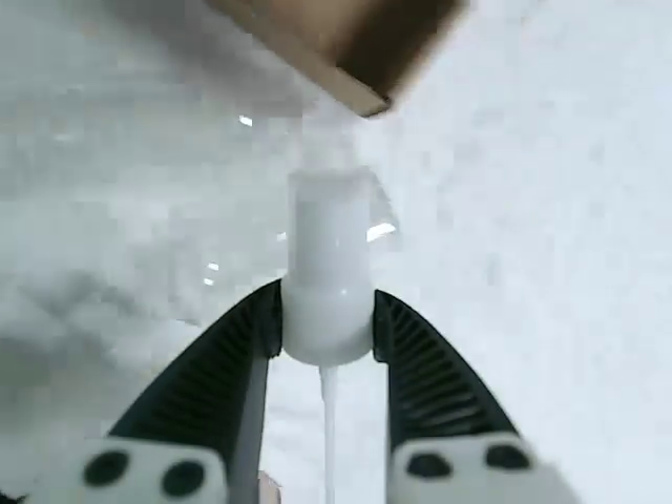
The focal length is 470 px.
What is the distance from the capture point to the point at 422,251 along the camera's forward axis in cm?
23.8

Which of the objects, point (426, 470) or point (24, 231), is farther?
point (24, 231)

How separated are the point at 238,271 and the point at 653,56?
227mm

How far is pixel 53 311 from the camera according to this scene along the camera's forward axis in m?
0.222

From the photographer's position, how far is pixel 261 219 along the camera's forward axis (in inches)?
8.88

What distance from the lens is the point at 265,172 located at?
0.222m

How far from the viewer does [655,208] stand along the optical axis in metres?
0.246

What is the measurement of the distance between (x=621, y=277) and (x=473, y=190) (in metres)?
0.095

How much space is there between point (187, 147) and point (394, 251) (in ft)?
0.359

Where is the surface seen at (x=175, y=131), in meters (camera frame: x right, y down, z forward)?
(-0.078, -0.055, 0.215)

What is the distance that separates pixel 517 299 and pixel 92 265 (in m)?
0.210

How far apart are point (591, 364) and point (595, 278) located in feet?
0.162

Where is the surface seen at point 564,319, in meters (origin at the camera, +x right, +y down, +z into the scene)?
(0.116, 0.036, 0.254)

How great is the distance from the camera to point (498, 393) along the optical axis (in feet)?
0.848

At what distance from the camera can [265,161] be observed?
0.221 m

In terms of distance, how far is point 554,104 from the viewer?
23.1cm

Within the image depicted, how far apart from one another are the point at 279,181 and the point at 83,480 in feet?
0.550

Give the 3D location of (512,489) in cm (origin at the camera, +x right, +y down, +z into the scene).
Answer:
(2.5, 3.5, 7.1)

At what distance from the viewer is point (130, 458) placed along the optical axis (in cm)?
7.4

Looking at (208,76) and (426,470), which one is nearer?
(426,470)

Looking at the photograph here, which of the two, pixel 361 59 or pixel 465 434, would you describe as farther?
pixel 361 59
